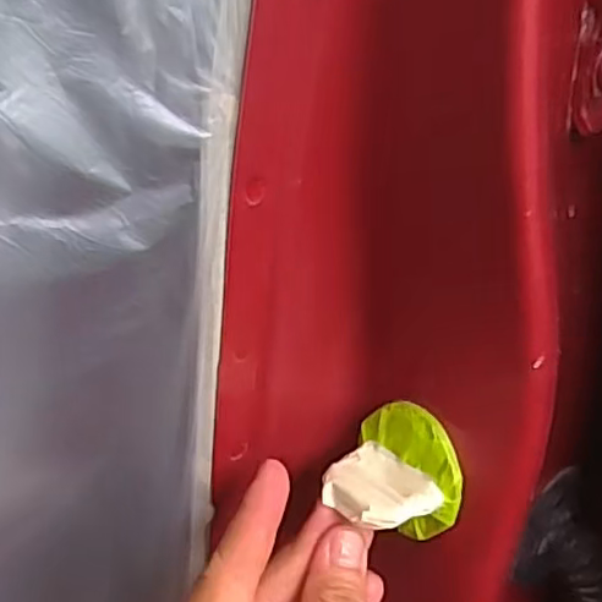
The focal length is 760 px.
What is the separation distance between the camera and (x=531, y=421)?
0.256 meters

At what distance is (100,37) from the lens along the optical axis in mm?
224

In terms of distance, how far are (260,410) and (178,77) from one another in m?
0.131

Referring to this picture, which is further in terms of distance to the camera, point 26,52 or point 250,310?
point 250,310

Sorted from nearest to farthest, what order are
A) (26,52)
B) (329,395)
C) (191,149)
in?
(26,52) → (191,149) → (329,395)

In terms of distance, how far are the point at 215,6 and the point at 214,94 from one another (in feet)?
0.082

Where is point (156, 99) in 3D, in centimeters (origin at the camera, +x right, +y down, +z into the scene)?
(-4.5, -6.1, 23.3)

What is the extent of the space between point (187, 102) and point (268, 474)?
13.6 centimetres

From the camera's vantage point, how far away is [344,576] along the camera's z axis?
10.74 inches

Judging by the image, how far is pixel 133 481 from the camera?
1.139 feet

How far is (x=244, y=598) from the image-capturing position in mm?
262

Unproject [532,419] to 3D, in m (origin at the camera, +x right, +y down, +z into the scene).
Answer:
(0.077, 0.040, 0.256)

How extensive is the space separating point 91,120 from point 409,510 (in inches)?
6.85

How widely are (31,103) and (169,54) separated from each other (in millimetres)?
44

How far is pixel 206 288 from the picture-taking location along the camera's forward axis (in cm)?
26.4

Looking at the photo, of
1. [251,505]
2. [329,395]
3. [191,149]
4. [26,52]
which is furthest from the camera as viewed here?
[329,395]

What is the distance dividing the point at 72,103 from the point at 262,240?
7.7 centimetres

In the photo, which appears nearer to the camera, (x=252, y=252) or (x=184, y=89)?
(x=184, y=89)

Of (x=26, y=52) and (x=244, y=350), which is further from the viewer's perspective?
(x=244, y=350)

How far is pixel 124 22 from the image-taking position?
0.738ft

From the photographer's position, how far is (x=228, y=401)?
0.947 ft

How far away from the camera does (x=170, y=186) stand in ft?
0.801

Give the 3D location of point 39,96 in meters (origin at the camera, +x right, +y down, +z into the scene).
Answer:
(-0.076, -0.059, 0.220)
